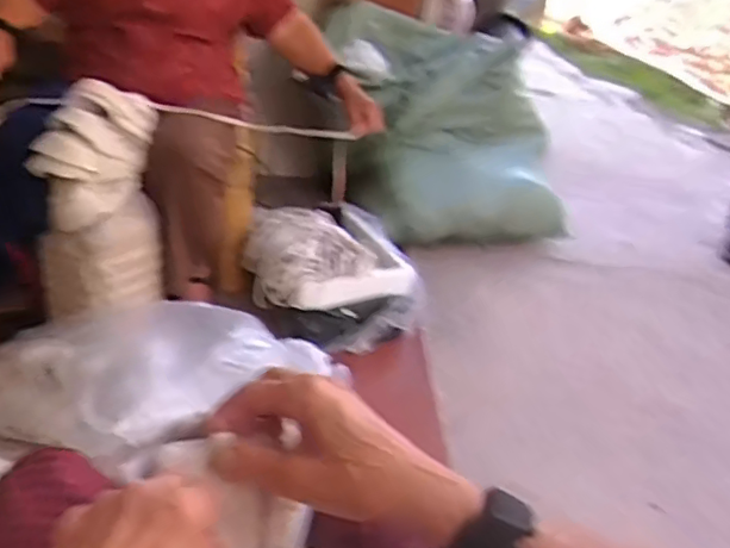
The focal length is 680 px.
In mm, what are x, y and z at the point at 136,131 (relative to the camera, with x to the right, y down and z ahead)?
(-386, -240, 1136)

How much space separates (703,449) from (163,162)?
1230 mm

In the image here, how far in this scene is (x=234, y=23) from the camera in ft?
4.492

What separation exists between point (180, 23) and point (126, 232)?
16.67 inches

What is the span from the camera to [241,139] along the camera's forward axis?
1.581 m

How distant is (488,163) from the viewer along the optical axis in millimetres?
1760

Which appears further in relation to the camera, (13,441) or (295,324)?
(295,324)

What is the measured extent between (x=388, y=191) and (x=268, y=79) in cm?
43.7

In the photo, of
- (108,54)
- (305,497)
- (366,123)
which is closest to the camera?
(305,497)

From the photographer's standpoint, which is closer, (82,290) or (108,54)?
(82,290)

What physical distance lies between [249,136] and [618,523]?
1113 millimetres

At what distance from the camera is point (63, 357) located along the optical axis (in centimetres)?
103.6

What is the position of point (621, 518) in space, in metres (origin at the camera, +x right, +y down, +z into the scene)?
(0.425, 0.407, 1.160)

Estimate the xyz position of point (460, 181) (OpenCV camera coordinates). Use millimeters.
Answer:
(247, -240, 1792)

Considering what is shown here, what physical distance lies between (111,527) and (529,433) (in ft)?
3.474

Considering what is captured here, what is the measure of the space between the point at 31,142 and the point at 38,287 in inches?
10.99

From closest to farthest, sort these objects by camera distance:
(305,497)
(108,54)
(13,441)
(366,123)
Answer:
(305,497) < (13,441) < (108,54) < (366,123)

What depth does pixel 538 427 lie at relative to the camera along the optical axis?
1.291 meters

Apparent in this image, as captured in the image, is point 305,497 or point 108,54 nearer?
point 305,497

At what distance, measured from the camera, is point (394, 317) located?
4.583ft

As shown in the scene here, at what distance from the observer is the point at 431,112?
5.464 feet

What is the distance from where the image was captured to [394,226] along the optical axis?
5.771 feet

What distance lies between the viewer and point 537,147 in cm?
178.4
